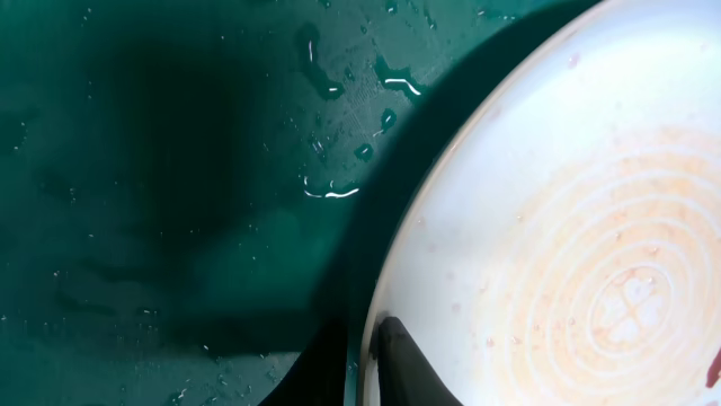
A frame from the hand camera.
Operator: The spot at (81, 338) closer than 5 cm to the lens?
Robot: nope
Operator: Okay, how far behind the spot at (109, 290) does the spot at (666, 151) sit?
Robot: 2.1 cm
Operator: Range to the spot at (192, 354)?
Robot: 9.1 cm
